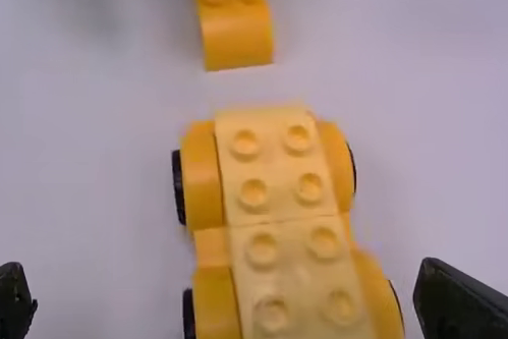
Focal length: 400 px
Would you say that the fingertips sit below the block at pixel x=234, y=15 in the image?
Yes.
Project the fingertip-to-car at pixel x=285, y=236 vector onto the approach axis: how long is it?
Approximately 0.015 m.
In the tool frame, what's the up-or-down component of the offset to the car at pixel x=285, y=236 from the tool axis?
Nudge it 0.002 m up.
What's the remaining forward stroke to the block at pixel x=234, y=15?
Roughly 0.111 m.
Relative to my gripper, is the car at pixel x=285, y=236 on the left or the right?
That's right.
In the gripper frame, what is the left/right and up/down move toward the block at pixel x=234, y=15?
Move 0.005 m right and 0.045 m up.
